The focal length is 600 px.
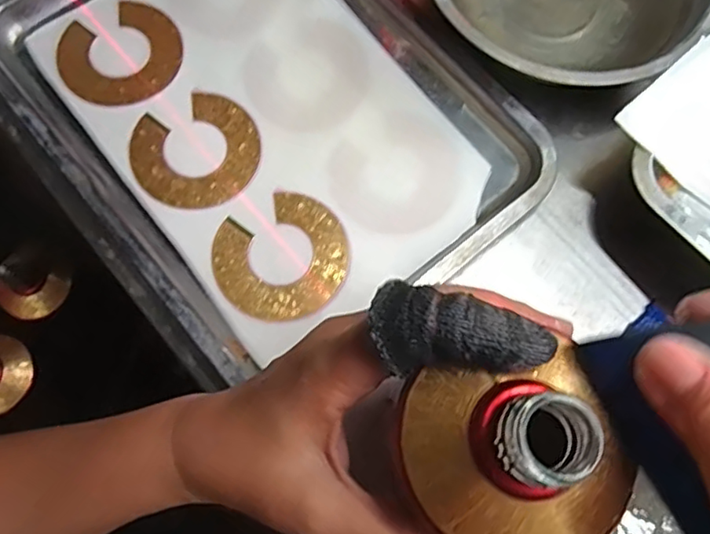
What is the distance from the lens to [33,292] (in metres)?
0.574

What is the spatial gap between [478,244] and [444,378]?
7.49 inches

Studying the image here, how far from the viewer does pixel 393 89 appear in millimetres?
418

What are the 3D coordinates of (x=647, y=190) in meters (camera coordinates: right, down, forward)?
(0.168, -0.044, 0.341)

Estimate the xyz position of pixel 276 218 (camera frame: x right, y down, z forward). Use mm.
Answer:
(-51, -31, 388)

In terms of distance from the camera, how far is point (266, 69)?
1.383 ft

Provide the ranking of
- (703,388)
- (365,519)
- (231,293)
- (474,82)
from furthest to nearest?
(474,82) > (231,293) > (365,519) > (703,388)

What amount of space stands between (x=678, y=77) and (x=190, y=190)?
0.306 m

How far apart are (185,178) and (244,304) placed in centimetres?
9.4

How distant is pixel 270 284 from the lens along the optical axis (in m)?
0.373

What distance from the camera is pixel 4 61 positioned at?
407 mm

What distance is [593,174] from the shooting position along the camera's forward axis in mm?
412

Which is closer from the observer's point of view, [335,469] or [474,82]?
[335,469]

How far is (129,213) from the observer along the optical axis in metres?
0.379

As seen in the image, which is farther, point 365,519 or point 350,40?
point 350,40

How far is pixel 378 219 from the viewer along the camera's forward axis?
38.7cm

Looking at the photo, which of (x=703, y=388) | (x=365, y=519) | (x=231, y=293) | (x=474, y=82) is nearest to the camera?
(x=703, y=388)

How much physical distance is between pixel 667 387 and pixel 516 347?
0.042m

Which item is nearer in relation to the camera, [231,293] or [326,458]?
[326,458]

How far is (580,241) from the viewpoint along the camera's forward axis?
0.395 metres

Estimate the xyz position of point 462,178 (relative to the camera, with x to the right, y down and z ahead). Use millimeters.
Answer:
(71, -58, 394)

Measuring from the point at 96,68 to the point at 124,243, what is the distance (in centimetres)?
13.4

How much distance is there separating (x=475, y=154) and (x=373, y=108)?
7.7 cm
